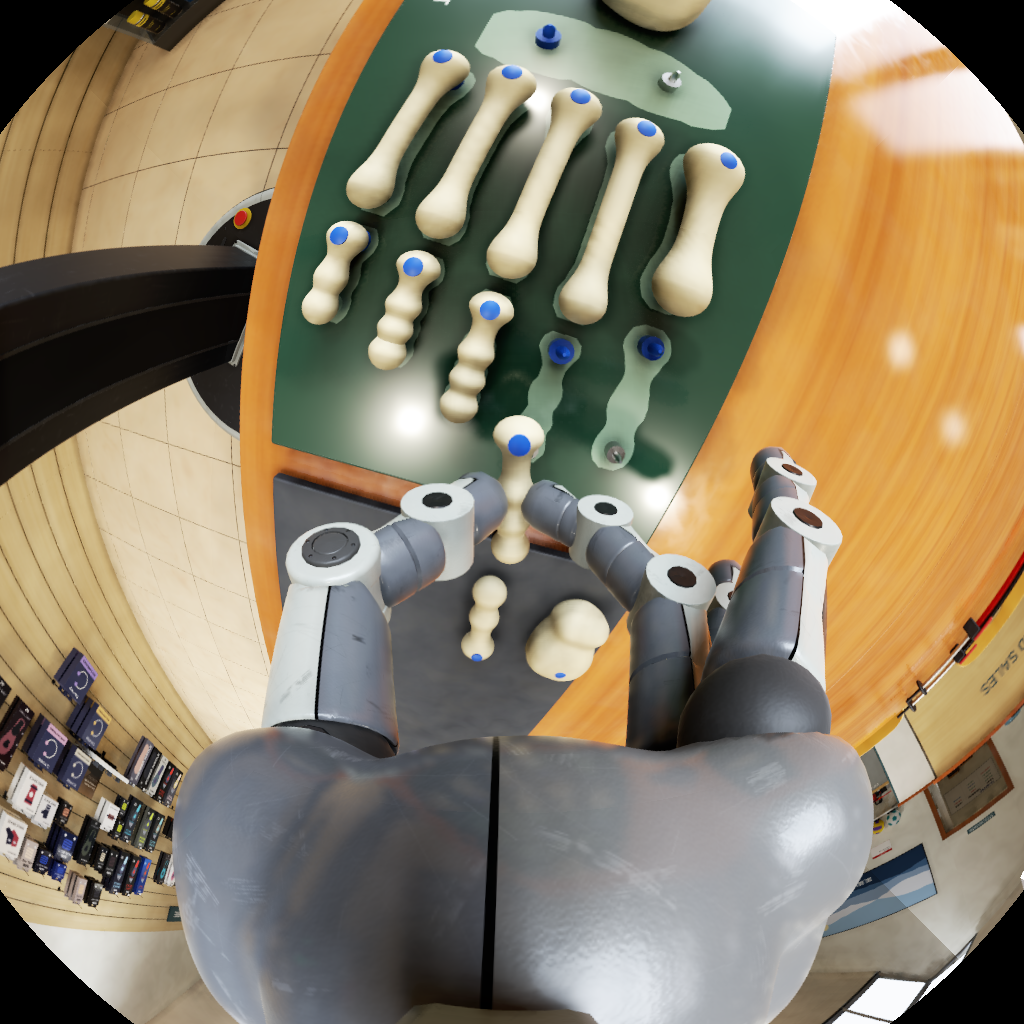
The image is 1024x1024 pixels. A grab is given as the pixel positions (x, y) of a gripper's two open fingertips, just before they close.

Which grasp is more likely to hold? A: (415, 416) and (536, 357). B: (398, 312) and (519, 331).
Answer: A

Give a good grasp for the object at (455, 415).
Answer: [[437, 343], [515, 366]]

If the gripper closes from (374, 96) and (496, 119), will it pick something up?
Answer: No

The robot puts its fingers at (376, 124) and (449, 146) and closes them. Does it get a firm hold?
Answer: Yes

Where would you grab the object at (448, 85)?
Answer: [[380, 127], [445, 143]]

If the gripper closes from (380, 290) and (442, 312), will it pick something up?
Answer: Yes

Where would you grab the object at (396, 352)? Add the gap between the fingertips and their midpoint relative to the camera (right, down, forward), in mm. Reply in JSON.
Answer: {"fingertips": [[372, 299], [445, 321]], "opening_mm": 37, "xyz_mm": [-48, -92, 154]}

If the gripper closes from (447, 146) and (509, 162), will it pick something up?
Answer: Yes

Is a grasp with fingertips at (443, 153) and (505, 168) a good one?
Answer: Yes

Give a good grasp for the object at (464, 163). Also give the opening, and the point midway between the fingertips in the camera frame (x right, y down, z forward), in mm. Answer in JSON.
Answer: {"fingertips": [[441, 146], [513, 168]], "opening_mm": 35, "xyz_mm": [-15, -156, 116]}

